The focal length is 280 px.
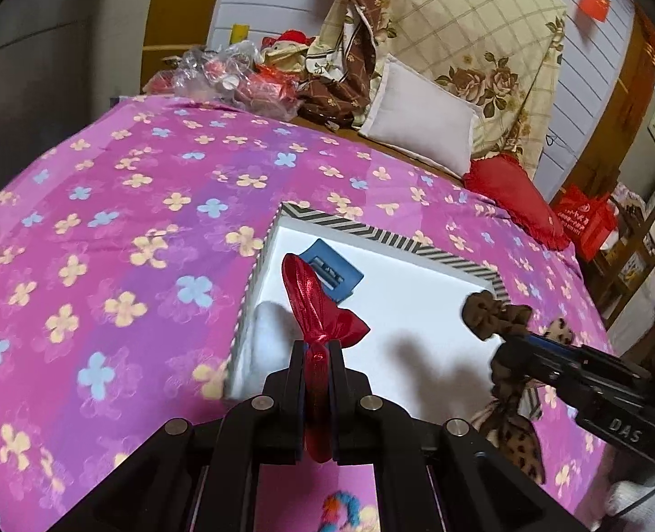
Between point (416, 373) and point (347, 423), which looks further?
point (416, 373)

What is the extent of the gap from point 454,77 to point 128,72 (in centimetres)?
146.0

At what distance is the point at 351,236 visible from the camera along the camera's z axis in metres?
0.342

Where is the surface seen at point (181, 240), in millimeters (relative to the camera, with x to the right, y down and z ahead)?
(-162, -30, 280)

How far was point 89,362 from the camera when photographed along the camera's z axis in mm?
160

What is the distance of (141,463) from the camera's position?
4.6 centimetres

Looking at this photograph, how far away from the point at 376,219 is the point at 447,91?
0.842 metres

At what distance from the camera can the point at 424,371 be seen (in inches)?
10.15

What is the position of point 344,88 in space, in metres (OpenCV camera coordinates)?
(0.057, -0.553, 0.741)

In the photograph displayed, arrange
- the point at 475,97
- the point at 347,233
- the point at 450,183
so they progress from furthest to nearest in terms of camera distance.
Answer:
the point at 475,97, the point at 450,183, the point at 347,233

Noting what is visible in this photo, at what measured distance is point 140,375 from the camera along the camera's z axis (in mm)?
174

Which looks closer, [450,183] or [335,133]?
[450,183]

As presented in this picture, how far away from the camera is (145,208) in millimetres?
297

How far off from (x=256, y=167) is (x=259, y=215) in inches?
5.11

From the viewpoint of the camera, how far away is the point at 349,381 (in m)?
0.092

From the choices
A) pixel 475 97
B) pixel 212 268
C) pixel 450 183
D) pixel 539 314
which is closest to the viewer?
pixel 212 268

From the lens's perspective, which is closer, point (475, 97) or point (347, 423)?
point (347, 423)

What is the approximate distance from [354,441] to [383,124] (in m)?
0.902

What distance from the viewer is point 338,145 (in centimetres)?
59.8

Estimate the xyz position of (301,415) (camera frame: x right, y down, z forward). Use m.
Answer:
(-0.007, 0.045, 0.075)

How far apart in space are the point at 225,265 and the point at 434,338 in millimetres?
242

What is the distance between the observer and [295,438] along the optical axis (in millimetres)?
67

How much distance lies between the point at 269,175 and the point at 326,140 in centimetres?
25.1
